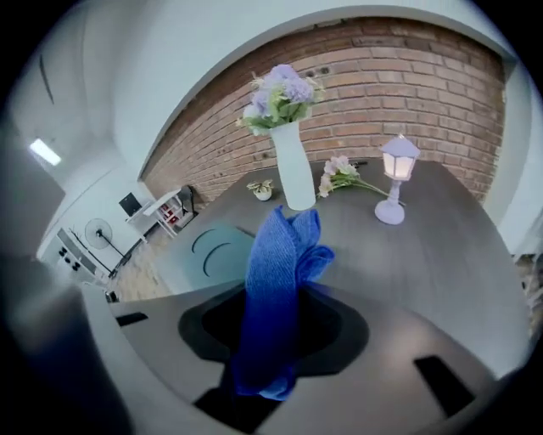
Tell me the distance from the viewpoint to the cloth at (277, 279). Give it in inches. Roughly 3.3 in from the viewpoint.
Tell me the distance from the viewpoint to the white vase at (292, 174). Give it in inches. Roughly 13.0 in from the viewpoint.
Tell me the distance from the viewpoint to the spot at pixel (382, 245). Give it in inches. Roughly 8.4 in from the viewpoint.
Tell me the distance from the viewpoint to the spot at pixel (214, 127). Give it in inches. Roughly 30.5 in from the viewpoint.
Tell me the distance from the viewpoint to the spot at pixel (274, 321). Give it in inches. Roughly 2.8 in from the viewpoint.
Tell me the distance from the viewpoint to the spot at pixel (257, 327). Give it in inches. Roughly 2.8 in from the viewpoint.
